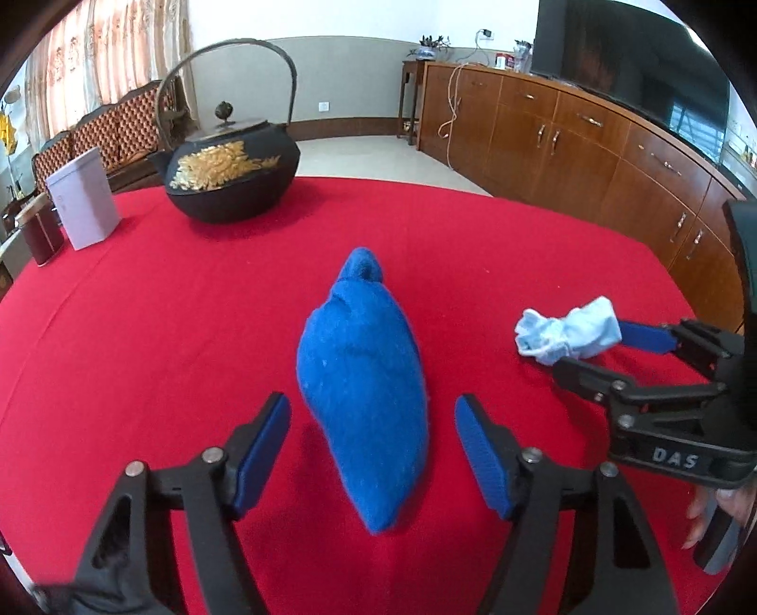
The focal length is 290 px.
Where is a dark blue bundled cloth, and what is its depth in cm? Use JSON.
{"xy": [365, 379], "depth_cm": 10.4}
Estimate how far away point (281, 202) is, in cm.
28.2
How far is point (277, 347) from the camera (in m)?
0.159
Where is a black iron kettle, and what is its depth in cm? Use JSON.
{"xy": [232, 174], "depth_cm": 20.3}
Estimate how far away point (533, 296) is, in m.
0.199
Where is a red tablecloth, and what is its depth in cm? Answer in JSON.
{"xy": [189, 307], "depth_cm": 17.7}
